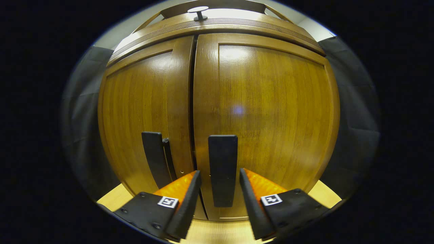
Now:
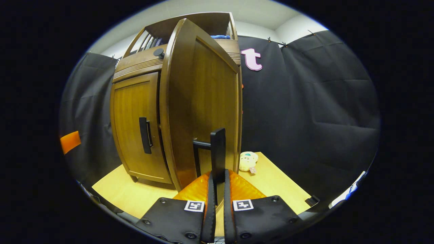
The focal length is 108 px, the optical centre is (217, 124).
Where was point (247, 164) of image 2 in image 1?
hidden
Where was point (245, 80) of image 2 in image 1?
hidden
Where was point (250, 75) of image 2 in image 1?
hidden
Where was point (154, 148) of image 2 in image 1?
hidden
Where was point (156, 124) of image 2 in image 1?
[187, 146]
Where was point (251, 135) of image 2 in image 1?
hidden
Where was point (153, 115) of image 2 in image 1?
[180, 124]
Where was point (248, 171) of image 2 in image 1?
hidden
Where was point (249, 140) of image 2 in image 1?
hidden
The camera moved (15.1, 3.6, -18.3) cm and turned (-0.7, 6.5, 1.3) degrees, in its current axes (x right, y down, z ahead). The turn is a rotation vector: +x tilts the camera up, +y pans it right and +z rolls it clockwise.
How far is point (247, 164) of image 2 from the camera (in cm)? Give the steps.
Same point in image 1: hidden, so can't triangulate
Estimated depth ≈ 65.3 cm
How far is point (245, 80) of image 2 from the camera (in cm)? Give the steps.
Same point in image 1: hidden, so can't triangulate
Estimated depth ≈ 84.5 cm
